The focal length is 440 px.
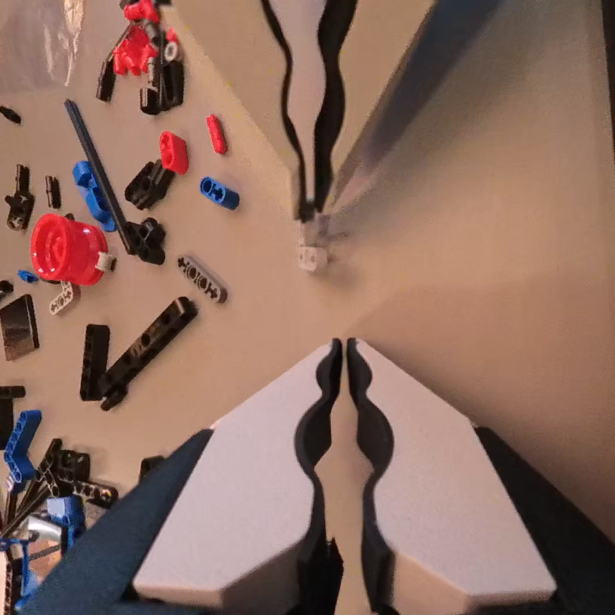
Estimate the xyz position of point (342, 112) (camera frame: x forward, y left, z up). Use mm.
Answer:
(127, -10, 48)

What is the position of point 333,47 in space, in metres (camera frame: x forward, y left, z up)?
(0.118, -0.007, 0.059)

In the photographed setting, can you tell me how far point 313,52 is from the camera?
0.586 ft

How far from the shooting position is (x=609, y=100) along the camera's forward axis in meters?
0.121

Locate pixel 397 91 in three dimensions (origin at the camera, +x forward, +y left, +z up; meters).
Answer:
(0.157, -0.030, 0.067)

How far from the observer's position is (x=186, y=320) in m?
0.197

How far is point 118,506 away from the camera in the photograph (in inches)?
2.94

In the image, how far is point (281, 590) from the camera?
6.2cm

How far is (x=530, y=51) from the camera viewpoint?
0.440 feet

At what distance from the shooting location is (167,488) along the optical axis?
3.06 inches

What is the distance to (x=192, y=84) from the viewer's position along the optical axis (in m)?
0.213

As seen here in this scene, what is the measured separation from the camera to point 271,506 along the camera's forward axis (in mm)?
72
